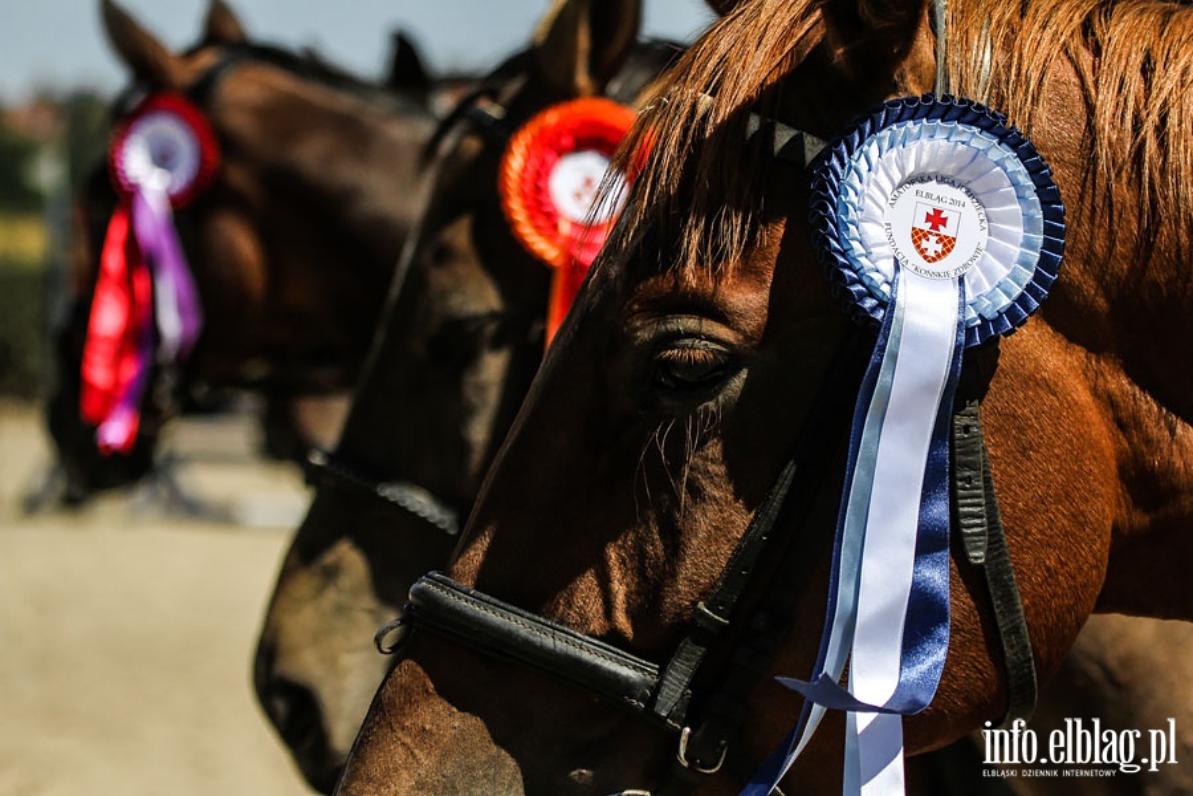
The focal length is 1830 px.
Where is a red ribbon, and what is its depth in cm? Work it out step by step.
Location: (117, 337)
Edges: (109, 451), (125, 199)
Size in the image = √((125 − 109)² + (451 − 199)²) = 253 px
Physical size ≈ 29.1 cm
Distance from the camera = focal length × physical size / size in the image = 1830 × 29.1 / 253 = 210.5 cm
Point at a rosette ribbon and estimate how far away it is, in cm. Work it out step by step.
Location: (143, 265)
Edges: (112, 451), (172, 96)
Size in the image = √((172 − 112)² + (451 − 96)²) = 360 px
Physical size ≈ 40.5 cm
Distance from the camera = focal length × physical size / size in the image = 1830 × 40.5 / 360 = 205.9 cm
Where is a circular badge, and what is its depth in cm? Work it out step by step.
Location: (939, 210)
Edges: (817, 167), (1061, 255)
Size in the image = √((1061 − 817)² + (255 − 167)²) = 259 px
Physical size ≈ 15.5 cm
Distance from the camera = focal length × physical size / size in the image = 1830 × 15.5 / 259 = 109.5 cm
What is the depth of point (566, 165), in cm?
156.5
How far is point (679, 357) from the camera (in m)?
1.099
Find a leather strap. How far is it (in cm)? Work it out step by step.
Location: (990, 557)
Edges: (964, 403), (1027, 717)
Size in the image = √((1027 − 964)² + (717 − 403)²) = 320 px
Physical size ≈ 19.1 cm
Distance from the camera = focal length × physical size / size in the image = 1830 × 19.1 / 320 = 109.2 cm
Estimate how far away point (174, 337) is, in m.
2.047
